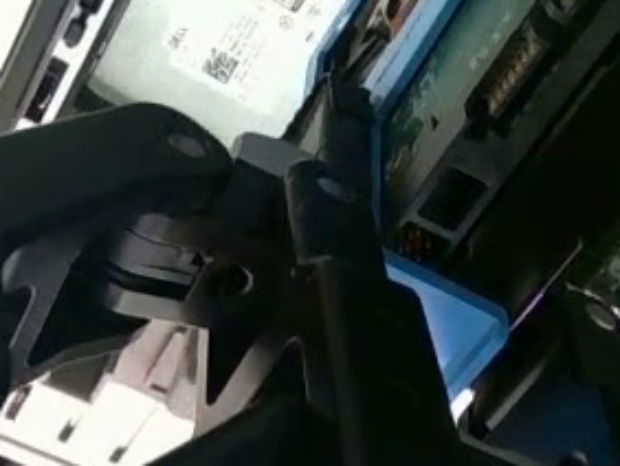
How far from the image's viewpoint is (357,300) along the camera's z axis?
0.091m

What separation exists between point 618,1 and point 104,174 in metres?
0.070

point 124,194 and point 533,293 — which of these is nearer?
point 124,194

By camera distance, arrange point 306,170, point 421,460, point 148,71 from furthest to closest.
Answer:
point 148,71 > point 306,170 > point 421,460

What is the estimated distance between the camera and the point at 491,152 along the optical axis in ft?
0.411

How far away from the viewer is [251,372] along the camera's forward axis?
0.100m

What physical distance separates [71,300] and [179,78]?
0.207 m

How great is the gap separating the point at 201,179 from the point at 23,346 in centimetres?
2.8

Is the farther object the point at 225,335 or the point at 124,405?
the point at 124,405

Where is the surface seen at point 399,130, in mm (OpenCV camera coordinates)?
(15, -17, 148)

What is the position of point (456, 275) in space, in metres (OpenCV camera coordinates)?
(0.023, 0.007, 0.133)

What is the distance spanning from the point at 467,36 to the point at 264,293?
5.6 cm

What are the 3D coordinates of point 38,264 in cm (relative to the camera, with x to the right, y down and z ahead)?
(-2.8, 0.3, 9.3)

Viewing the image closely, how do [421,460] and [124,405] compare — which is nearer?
[421,460]

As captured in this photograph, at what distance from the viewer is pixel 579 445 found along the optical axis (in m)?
0.099

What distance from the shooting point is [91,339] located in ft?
0.339

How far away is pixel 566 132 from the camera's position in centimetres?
12.2

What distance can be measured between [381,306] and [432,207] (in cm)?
4.1

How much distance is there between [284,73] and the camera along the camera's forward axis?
0.297 metres

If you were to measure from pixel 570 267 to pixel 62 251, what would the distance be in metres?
0.078

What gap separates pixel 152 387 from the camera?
58.8 cm

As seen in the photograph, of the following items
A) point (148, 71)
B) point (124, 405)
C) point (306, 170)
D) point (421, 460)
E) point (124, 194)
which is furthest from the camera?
point (124, 405)

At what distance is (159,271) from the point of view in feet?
0.358
